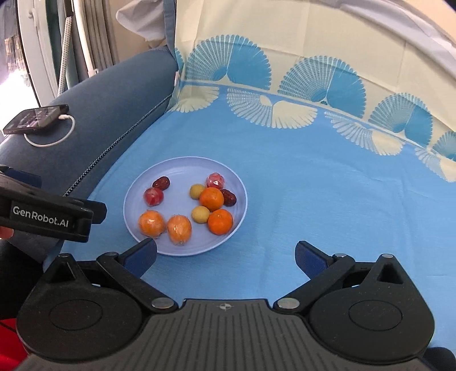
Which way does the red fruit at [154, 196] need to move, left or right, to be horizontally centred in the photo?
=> right
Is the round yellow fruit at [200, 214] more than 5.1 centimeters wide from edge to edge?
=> no
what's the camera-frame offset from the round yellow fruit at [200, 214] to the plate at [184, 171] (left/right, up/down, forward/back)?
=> left by 3.9 centimeters / up by 7.1 centimeters / forward by 7.5 centimeters
